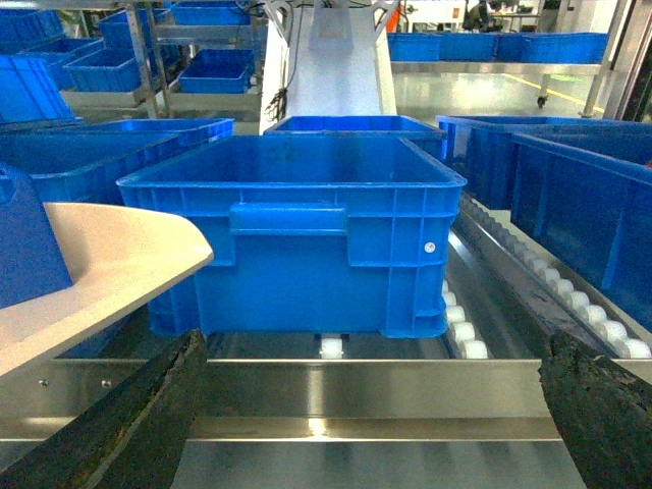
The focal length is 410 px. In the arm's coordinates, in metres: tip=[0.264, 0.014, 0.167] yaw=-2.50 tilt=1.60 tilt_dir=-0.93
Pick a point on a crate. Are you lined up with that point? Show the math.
Crate: pixel (295, 238)
Going straight down, the gripper lands at: (359, 478)
Gap right in the picture ≈ -0.046 m
Gap up in the picture ≈ 0.261 m
Picture right, in the arm's axes = (cos(yaw), sin(yaw)) = (cos(-2.50), sin(-2.50)) = (-0.801, -0.598)
Picture up, in the arm's axes = (-sin(yaw), cos(yaw)) = (0.598, -0.801)
Move = gap right × picture right + gap up × picture up = -0.046 × (-0.801, -0.598) + 0.261 × (0.598, -0.801) = (0.193, -0.182) m
New position = tip + move = (0.264, 0.014) + (0.193, -0.182) = (0.457, -0.168) m
Distance to move = √(0.193² + (-0.182)²) = 0.265 m
Lined up (within 0.02 m)? 0.265 ≥ 0.02, so no
